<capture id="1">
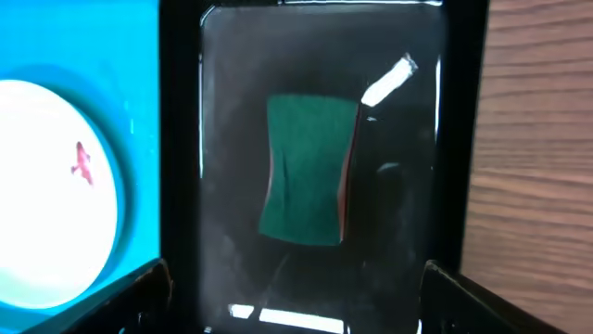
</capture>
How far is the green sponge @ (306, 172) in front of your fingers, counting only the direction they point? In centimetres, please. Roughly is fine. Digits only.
10
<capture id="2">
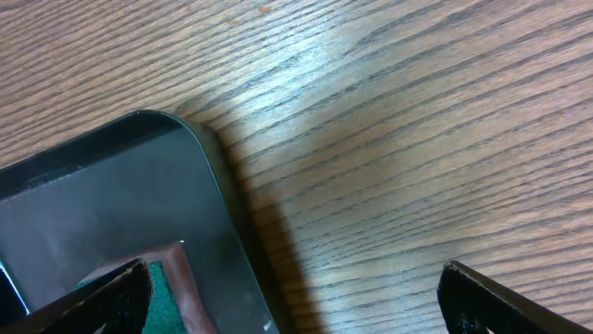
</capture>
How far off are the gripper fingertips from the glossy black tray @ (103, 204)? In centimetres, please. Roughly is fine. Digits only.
15
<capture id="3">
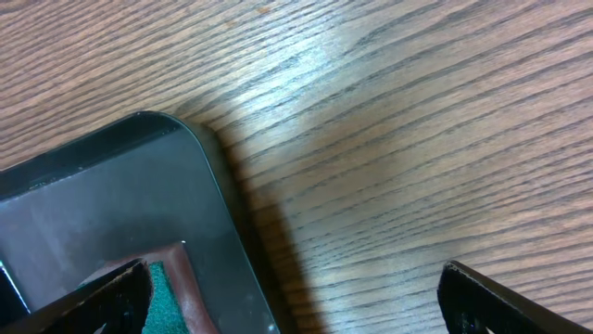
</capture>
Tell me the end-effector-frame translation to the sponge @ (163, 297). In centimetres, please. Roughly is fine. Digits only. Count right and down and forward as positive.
(-7, 6, 4)
